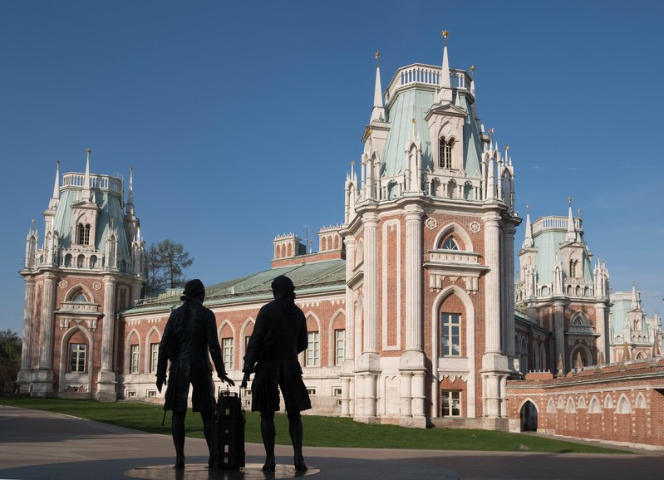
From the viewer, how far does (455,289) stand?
40469 millimetres

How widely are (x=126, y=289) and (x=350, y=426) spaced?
34.7 m

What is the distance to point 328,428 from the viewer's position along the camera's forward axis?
32438mm

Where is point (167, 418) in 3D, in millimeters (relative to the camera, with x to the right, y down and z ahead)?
(-7673, 8312, 36875)

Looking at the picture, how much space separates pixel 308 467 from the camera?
12578 mm

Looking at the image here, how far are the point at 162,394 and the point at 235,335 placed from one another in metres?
7.52

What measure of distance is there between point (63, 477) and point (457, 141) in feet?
115

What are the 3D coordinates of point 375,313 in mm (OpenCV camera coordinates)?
(2215, 3770, 40531)

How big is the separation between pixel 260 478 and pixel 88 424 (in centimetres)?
2266

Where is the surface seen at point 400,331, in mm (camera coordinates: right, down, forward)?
(3454, 4598, 39594)

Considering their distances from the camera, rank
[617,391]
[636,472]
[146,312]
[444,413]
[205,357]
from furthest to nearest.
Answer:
[146,312] > [444,413] > [617,391] > [636,472] > [205,357]

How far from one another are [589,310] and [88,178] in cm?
4504

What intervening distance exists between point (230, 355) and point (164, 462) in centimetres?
4397

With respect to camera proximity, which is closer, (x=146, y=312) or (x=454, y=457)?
(x=454, y=457)

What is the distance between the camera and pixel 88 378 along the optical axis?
6144 cm

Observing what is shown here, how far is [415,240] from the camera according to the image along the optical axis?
131ft

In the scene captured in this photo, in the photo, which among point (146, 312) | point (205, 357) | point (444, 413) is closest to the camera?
point (205, 357)

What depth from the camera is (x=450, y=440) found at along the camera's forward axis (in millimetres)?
28672

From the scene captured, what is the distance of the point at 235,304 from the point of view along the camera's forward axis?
5762 cm

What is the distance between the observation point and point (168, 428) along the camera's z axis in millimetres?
29469

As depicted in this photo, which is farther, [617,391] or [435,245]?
[435,245]

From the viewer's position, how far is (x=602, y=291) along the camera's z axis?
2795 inches
